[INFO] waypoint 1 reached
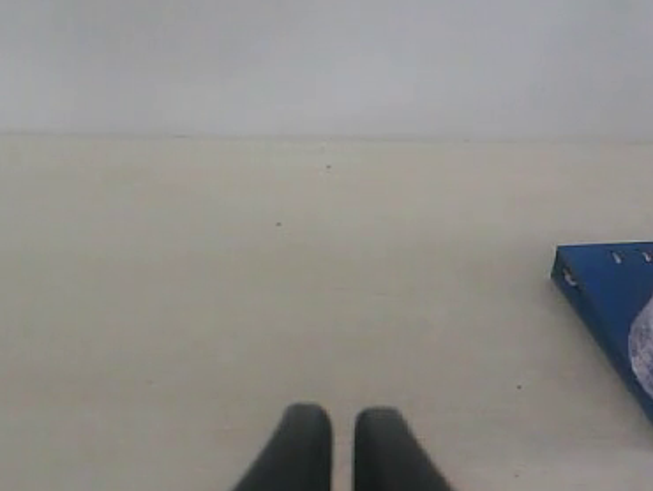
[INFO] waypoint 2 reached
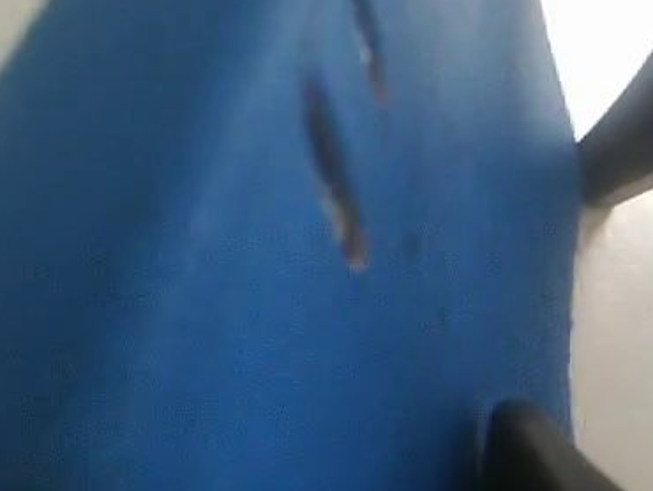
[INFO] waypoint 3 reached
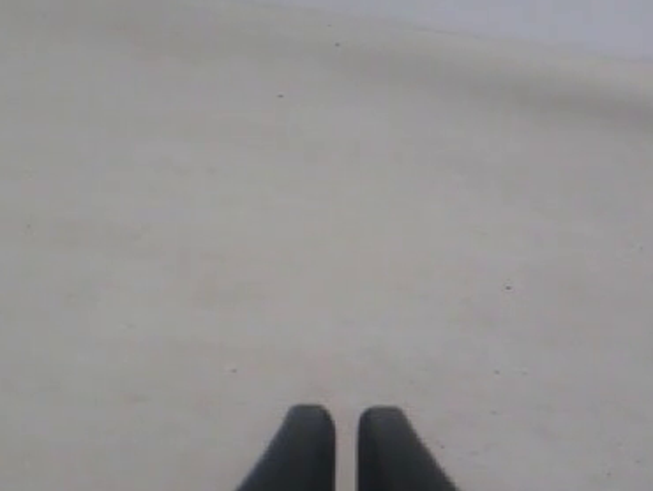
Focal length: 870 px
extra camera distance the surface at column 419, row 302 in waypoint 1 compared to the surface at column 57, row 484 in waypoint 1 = 129mm
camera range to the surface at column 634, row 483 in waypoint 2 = 203mm
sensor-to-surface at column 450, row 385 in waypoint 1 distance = 435mm
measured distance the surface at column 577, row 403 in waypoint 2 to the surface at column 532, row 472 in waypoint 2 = 113mm
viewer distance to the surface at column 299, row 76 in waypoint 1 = 666mm
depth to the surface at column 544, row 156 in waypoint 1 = 689mm
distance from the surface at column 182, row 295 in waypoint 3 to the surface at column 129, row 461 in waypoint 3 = 94mm
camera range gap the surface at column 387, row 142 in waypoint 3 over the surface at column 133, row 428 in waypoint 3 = 203mm
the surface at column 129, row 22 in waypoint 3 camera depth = 601mm
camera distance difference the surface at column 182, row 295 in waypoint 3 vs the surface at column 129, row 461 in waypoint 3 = 76mm
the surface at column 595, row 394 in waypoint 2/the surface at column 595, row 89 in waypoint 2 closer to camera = the surface at column 595, row 394 in waypoint 2
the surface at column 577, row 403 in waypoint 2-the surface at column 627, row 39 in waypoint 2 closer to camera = the surface at column 577, row 403 in waypoint 2
